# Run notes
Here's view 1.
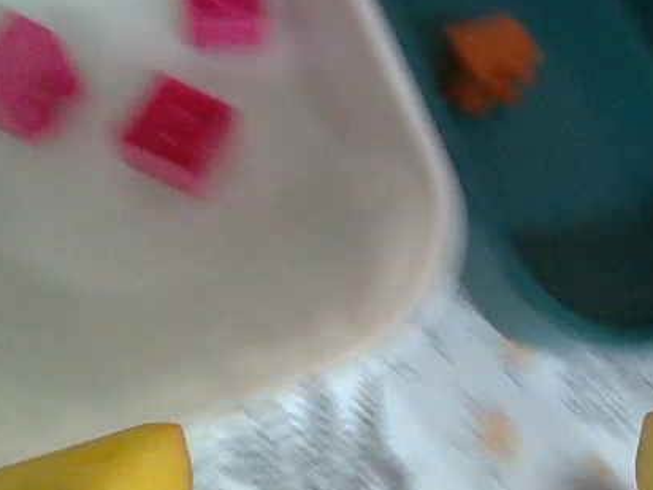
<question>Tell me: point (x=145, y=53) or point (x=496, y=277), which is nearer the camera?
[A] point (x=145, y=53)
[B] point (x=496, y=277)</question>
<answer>B</answer>
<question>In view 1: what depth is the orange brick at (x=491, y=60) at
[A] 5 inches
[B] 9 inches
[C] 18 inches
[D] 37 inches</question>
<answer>B</answer>
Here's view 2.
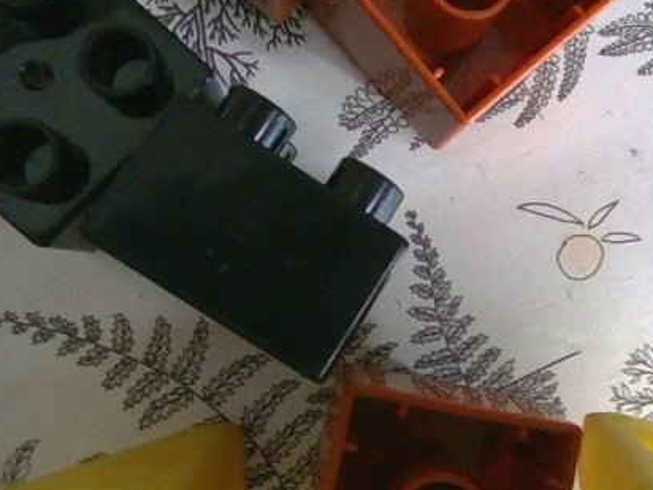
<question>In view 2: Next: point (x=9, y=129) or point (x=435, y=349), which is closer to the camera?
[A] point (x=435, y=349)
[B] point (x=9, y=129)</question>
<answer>B</answer>
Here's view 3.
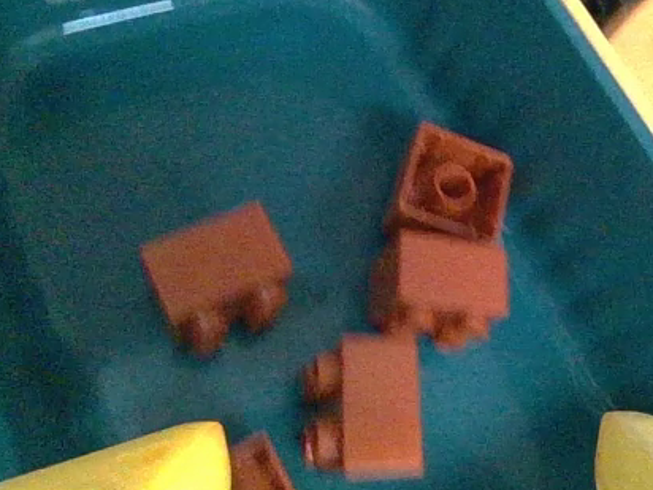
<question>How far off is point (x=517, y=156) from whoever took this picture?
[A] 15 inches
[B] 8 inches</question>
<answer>B</answer>
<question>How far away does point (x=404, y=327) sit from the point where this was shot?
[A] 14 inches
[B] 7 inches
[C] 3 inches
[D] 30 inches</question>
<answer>B</answer>
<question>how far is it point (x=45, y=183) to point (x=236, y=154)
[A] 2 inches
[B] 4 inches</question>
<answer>A</answer>
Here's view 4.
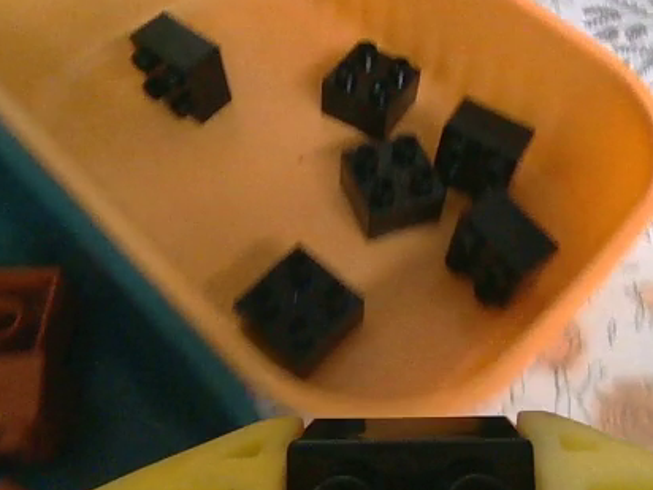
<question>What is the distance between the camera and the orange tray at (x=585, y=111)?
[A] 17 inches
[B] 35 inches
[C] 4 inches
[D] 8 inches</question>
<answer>D</answer>
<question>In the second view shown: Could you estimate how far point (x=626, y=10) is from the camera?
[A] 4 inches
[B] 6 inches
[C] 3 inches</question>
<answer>A</answer>
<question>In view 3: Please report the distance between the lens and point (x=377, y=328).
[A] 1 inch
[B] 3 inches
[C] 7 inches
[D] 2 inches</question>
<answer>C</answer>
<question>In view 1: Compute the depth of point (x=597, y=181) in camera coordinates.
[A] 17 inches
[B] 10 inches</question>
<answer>B</answer>
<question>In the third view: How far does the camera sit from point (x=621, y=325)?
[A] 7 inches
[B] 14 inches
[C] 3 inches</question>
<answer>A</answer>
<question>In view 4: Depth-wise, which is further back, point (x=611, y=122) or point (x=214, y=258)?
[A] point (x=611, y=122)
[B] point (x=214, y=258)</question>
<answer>B</answer>
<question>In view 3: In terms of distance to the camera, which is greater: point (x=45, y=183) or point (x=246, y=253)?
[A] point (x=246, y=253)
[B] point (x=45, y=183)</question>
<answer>B</answer>
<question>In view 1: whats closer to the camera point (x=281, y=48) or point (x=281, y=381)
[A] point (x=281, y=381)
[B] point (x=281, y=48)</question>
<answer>A</answer>
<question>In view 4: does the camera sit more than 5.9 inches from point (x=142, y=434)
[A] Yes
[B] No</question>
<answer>A</answer>
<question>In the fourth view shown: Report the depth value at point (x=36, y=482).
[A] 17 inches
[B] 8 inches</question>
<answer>B</answer>
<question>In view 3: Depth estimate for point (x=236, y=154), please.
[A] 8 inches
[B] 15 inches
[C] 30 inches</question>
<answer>A</answer>
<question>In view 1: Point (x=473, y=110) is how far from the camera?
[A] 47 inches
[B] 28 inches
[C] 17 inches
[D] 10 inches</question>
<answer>D</answer>
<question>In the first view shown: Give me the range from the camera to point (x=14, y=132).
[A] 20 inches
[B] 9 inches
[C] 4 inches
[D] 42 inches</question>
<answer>B</answer>
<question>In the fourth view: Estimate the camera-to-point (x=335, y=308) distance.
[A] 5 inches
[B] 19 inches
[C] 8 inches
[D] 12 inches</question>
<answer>C</answer>
